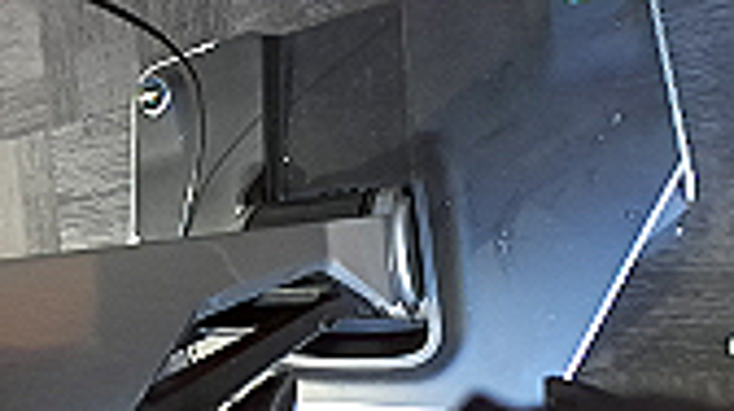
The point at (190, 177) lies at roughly 52.3 cm from the camera.
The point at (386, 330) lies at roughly 43.4 cm from the camera.
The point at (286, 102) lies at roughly 52.1 cm from the camera.
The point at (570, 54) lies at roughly 37.3 cm from the camera.
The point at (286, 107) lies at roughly 51.9 cm from the camera.
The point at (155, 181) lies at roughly 54.4 cm from the camera.
